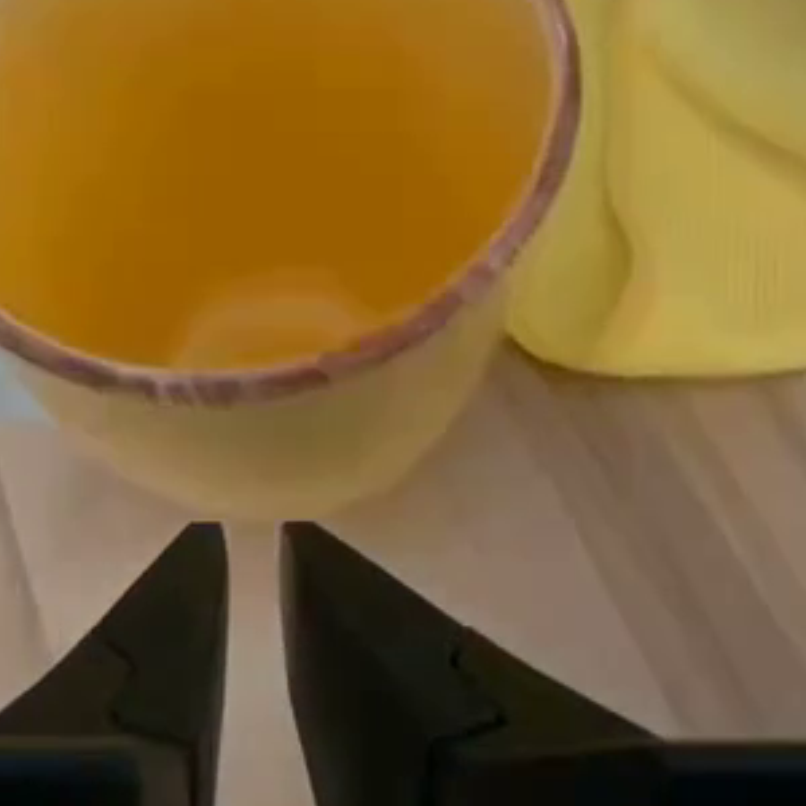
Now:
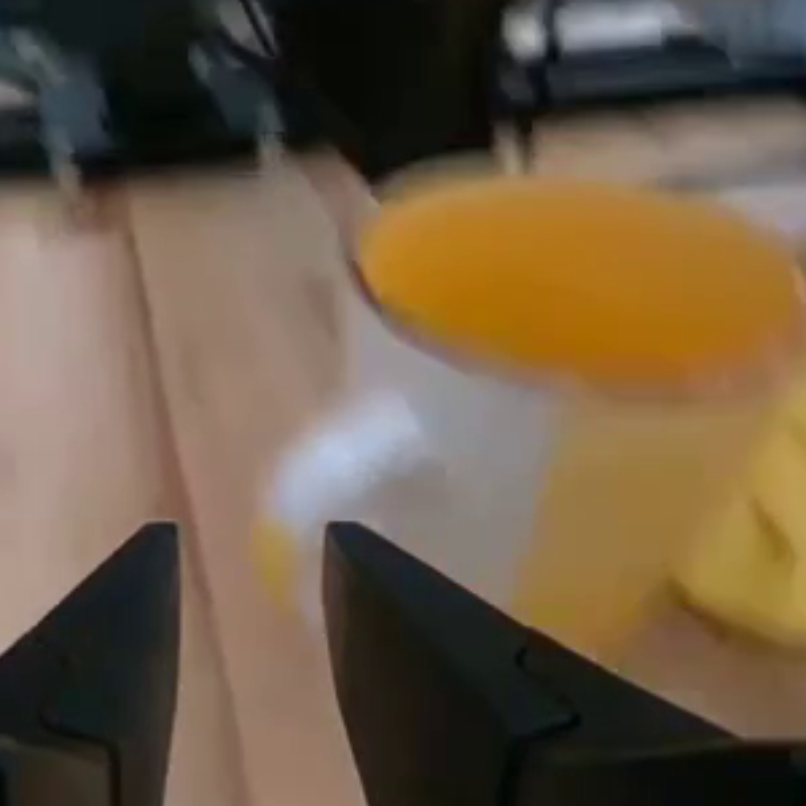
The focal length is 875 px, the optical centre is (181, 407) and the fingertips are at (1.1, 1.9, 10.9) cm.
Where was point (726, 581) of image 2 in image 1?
[561, 318]
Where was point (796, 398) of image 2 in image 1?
out of view
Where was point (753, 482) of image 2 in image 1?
[602, 148]
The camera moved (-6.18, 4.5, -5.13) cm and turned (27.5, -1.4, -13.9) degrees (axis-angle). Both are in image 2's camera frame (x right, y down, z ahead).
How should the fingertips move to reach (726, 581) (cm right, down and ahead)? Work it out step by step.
In image 1: (561, 318)
Lens distortion: small
Without the rotation = (561, 318) rotated by (-27.5, 1.4, 13.9) degrees = (582, 865)
Shift in y = 865 - 581 = 284 px
Pixels from centre = 865 - 407 = 458 px
Depth = (focal length · move down - pixels from centre · move ahead) / shift = (875 · 4.5 - 458 · (-5.13)) / 284 = (3937.5 - (-2349.54)) / 284 = 6287.04 / 284 = 22.1 cm
Right of the camera ≈ 13.9 cm
Down from the camera ≈ 4.5 cm
Offset = (right, down, depth) - fingertips = (13.9, 4.5, 22.1) - (1.1, 1.9, 10.9) = (12.8, 2.6, 11.2) cm
If I closed now, would that point be between the fingertips? no
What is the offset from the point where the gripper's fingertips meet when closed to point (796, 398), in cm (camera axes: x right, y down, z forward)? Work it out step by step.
In image 1: out of view, so can't triangulate
Depth by eye ≈ 26.8 cm
Right of the camera ≈ 19.1 cm
Down from the camera ≈ -0.3 cm
Offset = (right, down, depth) - fingertips = (19.1, -0.3, 26.8) - (1.1, 1.9, 10.9) = (18.0, -2.2, 15.9) cm
If I closed now, would that point be between the fingertips? no
